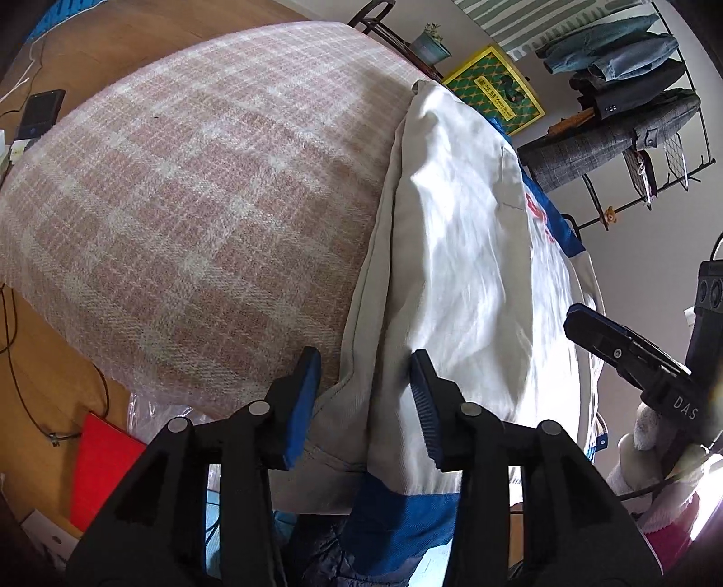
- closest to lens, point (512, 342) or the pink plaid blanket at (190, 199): The pink plaid blanket at (190, 199).
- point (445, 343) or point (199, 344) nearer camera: Point (199, 344).
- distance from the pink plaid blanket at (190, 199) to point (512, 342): 243mm.
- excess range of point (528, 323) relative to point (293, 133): 39mm.
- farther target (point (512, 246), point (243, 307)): Point (512, 246).
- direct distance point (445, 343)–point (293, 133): 173mm.
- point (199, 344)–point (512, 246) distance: 275mm.
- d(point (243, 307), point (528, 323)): 218mm.
